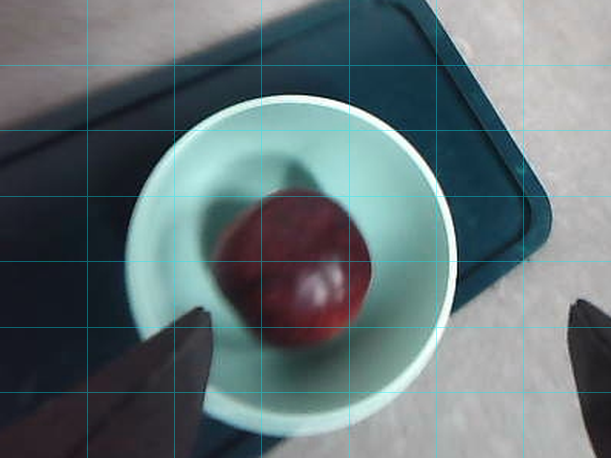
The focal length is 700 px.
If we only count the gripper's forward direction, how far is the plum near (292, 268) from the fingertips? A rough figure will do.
5 in
